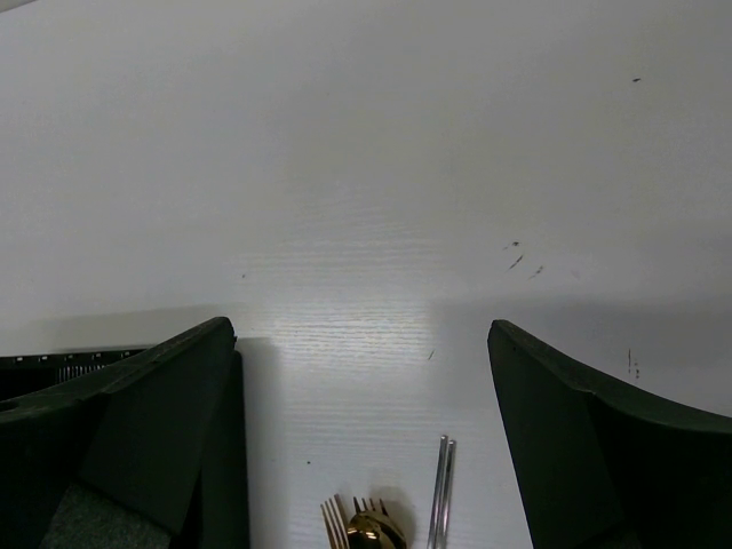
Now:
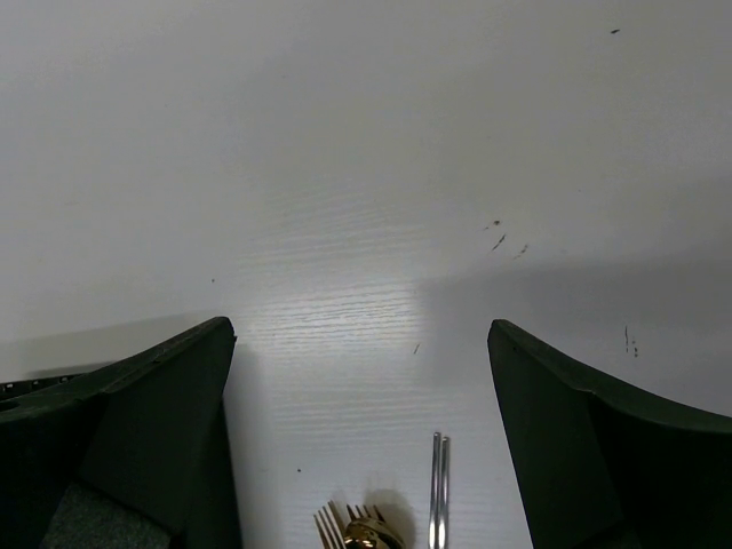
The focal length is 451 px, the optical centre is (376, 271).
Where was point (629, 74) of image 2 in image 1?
[647, 119]
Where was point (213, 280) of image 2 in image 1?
[243, 276]
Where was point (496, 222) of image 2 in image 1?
[516, 243]
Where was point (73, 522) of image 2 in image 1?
on the gripper
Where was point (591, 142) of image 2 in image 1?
[608, 177]
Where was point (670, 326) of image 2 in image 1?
[671, 352]
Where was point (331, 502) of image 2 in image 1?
[337, 495]
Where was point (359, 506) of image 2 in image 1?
[365, 498]
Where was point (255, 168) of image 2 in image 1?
[293, 175]
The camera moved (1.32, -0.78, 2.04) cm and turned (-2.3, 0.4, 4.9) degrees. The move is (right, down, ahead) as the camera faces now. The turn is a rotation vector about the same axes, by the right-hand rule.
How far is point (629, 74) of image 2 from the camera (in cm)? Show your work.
In image 1: (647, 119)
Lens distortion: small
Without the rotation = (647, 119) rotated by (2.3, -0.4, -4.9) degrees = (632, 76)
Disparity in x = 632 − 629 = 3 px, too small to triangulate
Depth by eye ≈ 24.3 cm
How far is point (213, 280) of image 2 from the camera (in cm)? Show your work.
In image 1: (243, 276)
Lens distortion: small
Without the rotation = (243, 276) rotated by (2.3, -0.4, -4.9) degrees = (240, 269)
Disparity in x = 240 − 213 = 27 px
Pixels from centre = 240 − 376 = -136 px
Depth = (focal length × move right − pixels from centre × move ahead) ÷ disparity = (451 × 1.32 − (-136) × 2.04) ÷ 27 = (595.32 − (-277.44)) ÷ 27 = 872.76 ÷ 27 = 32.3 cm
